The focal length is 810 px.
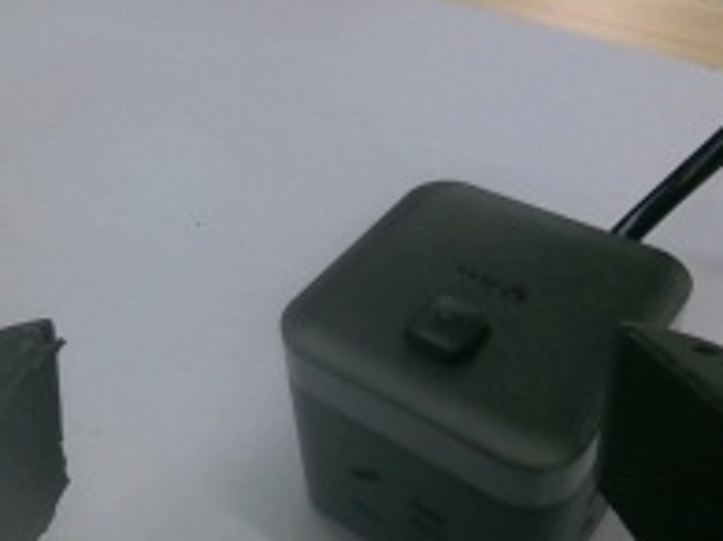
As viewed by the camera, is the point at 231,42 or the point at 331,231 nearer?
the point at 331,231

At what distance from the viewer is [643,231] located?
0.209 metres

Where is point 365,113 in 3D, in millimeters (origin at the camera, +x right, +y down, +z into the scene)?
(0, -59, 309)

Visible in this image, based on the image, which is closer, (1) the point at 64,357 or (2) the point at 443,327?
(2) the point at 443,327

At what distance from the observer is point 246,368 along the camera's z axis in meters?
0.217

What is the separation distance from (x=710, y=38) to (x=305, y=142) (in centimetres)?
19.1

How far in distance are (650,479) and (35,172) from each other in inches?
10.28

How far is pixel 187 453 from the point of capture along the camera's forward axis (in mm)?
197

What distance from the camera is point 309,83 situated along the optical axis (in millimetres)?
329

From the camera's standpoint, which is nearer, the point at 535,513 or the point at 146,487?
the point at 535,513

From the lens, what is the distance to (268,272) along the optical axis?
24.5 cm

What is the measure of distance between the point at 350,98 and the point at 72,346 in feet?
0.493

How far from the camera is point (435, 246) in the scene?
0.163 m

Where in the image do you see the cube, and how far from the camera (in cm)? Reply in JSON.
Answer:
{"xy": [476, 379], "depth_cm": 13.8}

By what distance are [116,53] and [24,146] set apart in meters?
0.075

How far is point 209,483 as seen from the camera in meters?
0.190

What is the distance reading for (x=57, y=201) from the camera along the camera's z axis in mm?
280

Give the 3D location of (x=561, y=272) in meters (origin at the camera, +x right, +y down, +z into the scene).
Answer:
(0.036, 0.001, 0.156)
